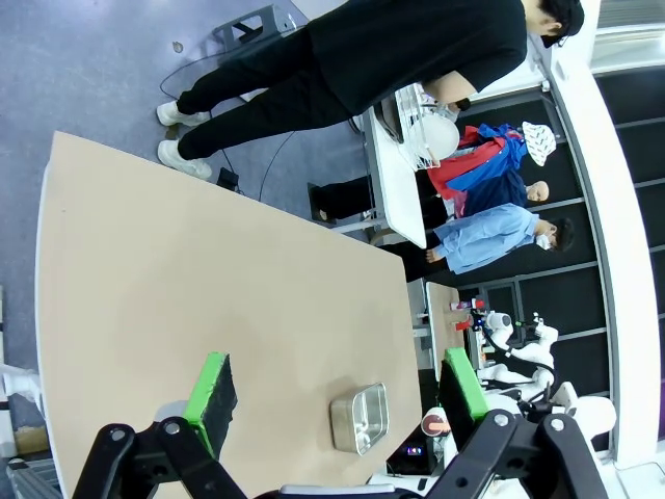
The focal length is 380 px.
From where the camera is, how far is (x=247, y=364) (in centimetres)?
51.2

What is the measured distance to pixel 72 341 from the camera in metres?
0.289

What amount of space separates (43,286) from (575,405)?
0.870 m

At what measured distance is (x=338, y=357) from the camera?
2.497 ft

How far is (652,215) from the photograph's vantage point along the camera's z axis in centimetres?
351.0

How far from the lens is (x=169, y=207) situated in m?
0.435

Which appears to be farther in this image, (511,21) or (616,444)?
(616,444)

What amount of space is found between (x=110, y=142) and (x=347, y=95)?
0.906 meters

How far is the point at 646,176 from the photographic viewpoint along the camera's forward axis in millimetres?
3568

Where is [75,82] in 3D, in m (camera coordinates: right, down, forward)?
(-0.961, -0.648, 1.078)

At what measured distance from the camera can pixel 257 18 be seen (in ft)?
6.915

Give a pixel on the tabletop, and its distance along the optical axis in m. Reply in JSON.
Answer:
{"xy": [209, 292], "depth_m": 0.472}

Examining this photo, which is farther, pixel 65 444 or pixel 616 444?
pixel 616 444

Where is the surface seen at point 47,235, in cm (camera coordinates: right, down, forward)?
(-26.5, -1.9, 28.2)

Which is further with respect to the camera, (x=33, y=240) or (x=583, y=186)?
(x=583, y=186)

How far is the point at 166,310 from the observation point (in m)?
0.404

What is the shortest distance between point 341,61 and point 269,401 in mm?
934

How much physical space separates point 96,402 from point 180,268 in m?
0.193
